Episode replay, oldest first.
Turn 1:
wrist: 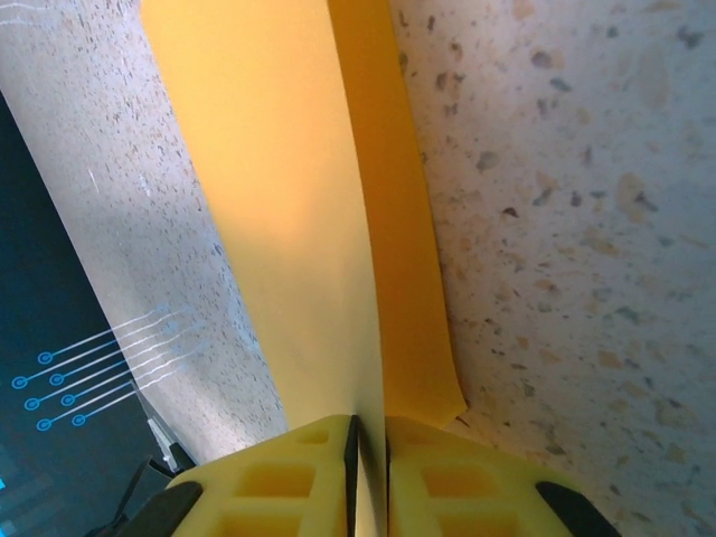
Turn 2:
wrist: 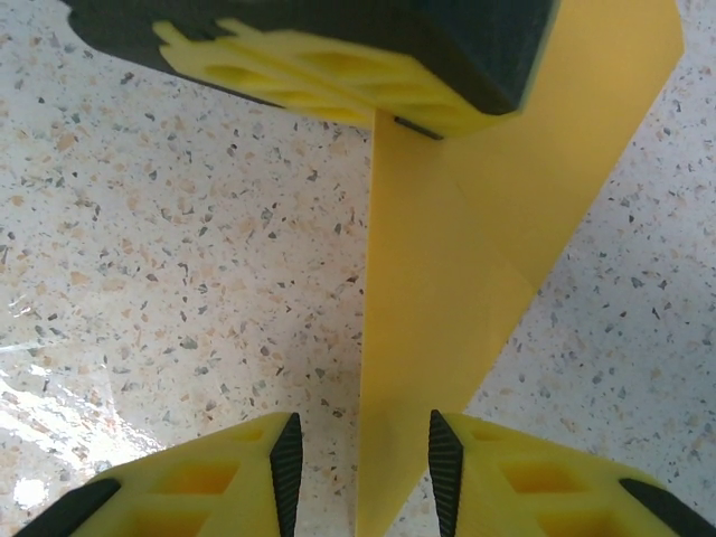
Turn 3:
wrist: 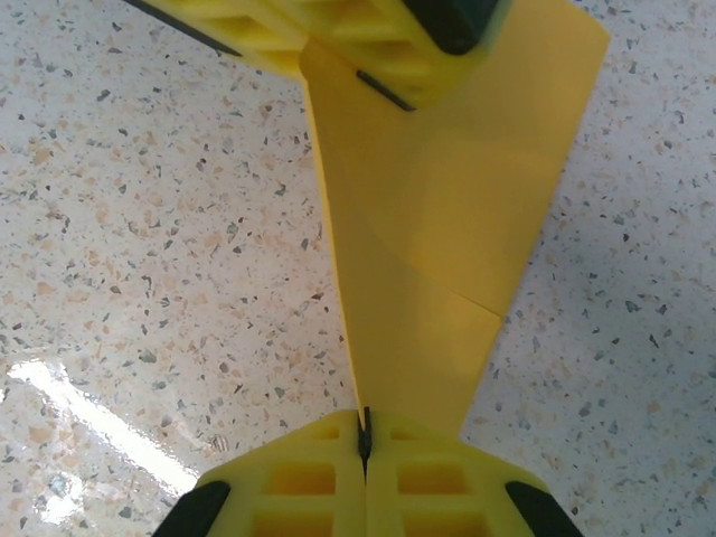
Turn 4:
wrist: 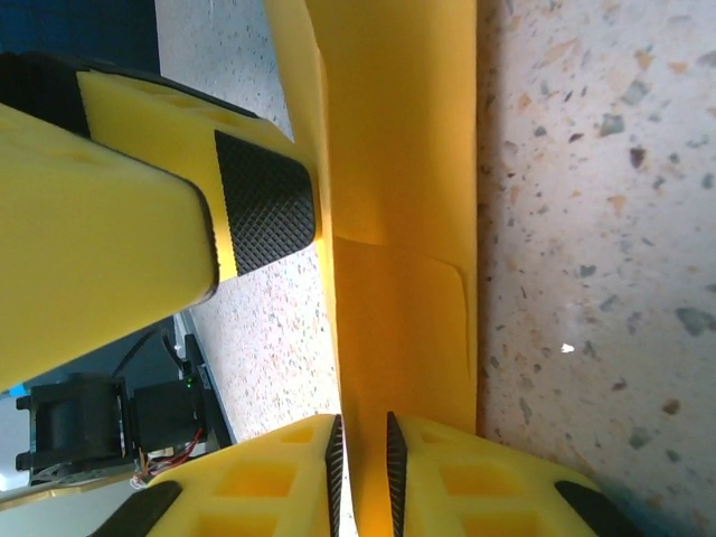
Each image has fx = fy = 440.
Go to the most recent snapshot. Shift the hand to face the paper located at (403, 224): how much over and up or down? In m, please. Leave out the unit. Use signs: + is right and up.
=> [0.008, 0.041]
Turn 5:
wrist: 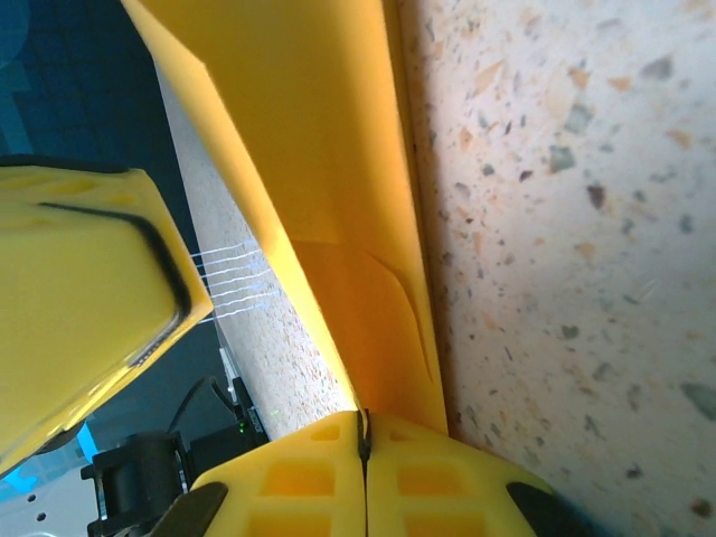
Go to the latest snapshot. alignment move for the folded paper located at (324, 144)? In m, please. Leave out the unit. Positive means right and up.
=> [-0.007, 0.059]
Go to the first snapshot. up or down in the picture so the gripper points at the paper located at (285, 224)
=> up
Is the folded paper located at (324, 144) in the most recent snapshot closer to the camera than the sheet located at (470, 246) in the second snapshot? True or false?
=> True.
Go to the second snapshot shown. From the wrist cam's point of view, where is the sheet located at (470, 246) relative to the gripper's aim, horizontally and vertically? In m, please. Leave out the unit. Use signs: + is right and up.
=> [0.032, 0.020]
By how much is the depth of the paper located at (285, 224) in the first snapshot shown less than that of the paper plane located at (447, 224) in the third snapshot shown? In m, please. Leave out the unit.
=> 0.023
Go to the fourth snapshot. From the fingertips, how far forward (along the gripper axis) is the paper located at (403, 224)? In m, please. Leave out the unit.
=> 0.017
